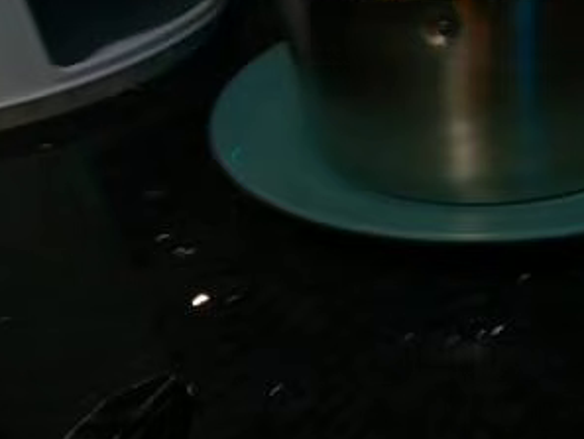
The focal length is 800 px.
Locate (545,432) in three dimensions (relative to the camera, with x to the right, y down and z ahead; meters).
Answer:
(0.059, 0.049, 0.179)

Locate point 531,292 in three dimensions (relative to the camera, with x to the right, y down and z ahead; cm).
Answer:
(6.9, 2.1, 22.7)

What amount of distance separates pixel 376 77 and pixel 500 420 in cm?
11.7

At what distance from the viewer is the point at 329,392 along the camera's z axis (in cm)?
20.6

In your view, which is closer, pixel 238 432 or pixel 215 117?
pixel 238 432

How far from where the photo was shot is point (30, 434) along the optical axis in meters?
0.216

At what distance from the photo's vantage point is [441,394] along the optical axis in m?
0.197

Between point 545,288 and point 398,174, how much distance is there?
2.64 inches

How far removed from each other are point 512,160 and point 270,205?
8.0cm

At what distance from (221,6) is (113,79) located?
0.308ft

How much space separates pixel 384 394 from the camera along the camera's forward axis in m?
0.201

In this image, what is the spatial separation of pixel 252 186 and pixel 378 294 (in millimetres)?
66

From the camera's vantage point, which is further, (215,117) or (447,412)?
(215,117)

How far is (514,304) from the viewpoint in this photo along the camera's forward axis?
223mm

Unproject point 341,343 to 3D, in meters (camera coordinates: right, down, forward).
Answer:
(0.014, 0.034, 0.222)

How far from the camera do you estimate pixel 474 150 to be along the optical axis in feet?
0.835

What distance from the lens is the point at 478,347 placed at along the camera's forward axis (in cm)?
21.0

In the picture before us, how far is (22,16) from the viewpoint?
39.6 centimetres

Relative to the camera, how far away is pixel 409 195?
272 millimetres

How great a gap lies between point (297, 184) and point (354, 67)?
47 mm
